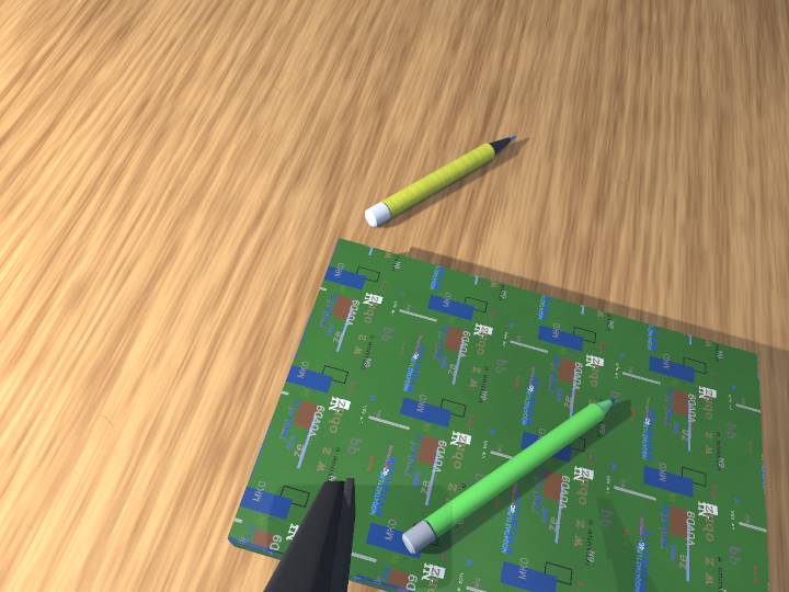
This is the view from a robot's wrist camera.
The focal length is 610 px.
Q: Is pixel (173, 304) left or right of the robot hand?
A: left
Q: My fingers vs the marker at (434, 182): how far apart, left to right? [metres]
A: left 0.015 m
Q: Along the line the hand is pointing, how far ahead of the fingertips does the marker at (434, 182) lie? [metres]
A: 0.283 m
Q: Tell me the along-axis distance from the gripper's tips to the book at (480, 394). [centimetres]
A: 17.9 cm
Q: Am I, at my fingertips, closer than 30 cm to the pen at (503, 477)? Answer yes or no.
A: yes
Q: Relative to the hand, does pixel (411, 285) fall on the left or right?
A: left
